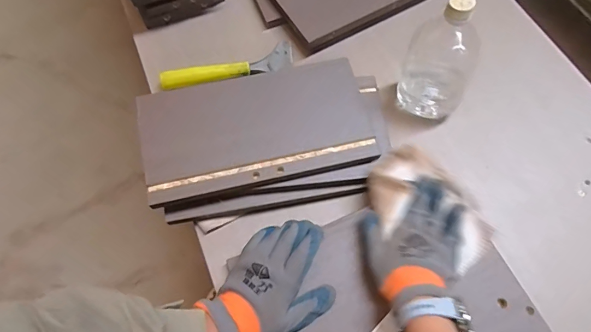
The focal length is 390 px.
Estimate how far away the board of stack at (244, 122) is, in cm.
53.1
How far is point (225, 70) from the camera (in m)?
0.610
